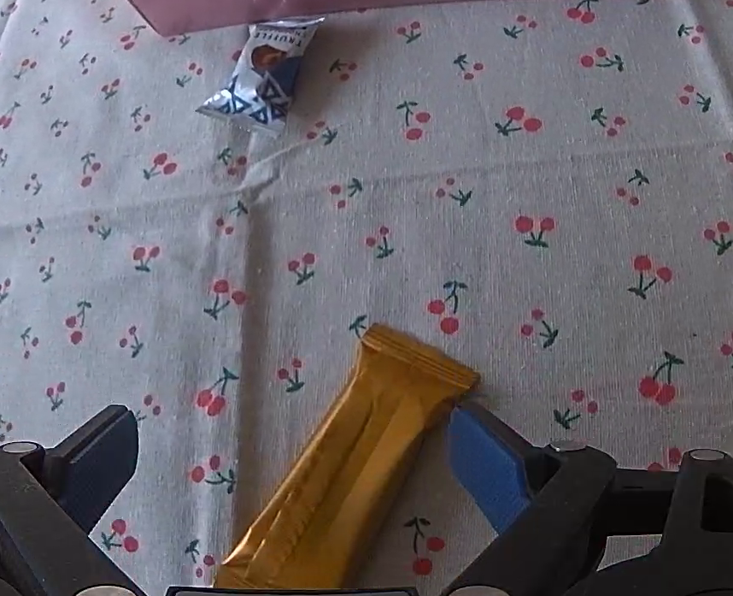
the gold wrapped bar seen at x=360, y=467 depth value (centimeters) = 19.1
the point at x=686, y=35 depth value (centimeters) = 22.4
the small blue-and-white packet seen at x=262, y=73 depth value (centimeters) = 24.6
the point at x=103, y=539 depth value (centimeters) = 20.9
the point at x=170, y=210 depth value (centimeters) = 25.0
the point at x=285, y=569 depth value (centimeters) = 18.5
